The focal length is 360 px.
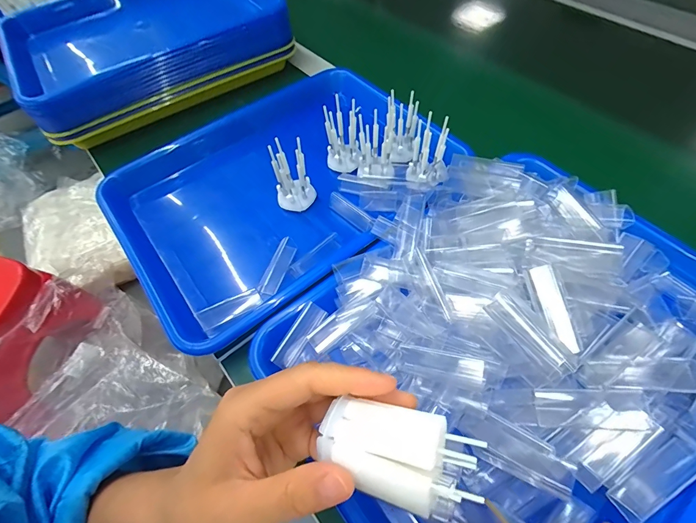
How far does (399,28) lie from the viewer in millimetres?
1675

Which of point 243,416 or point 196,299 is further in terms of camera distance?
point 196,299

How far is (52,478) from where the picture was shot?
8.95 inches

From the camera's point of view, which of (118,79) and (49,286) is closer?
(118,79)

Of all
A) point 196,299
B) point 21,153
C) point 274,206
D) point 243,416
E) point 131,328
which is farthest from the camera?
point 21,153

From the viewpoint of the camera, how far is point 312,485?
15.6cm

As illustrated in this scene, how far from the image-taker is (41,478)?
0.224m

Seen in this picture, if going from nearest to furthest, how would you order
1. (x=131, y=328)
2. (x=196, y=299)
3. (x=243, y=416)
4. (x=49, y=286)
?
(x=243, y=416) → (x=196, y=299) → (x=49, y=286) → (x=131, y=328)

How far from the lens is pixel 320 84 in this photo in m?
0.456

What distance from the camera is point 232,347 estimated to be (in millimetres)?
292

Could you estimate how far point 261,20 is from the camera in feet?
1.471

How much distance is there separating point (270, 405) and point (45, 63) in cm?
61.5

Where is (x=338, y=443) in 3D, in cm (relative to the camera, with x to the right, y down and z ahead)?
(-0.4, 8.5, 16.5)

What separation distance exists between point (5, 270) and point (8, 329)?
0.333ft

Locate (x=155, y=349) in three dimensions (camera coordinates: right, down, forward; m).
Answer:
(-0.424, 0.194, 0.782)

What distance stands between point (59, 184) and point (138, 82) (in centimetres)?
83.4

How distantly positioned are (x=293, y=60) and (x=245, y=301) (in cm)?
38.7

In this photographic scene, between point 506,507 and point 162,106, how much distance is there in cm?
52.0

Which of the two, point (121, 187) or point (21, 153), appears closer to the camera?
point (121, 187)

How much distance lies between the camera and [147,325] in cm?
78.0

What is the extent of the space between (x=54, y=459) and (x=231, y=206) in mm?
248

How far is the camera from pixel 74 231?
93.1 centimetres

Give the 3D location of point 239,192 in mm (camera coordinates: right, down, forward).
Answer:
(-119, -76, 390)
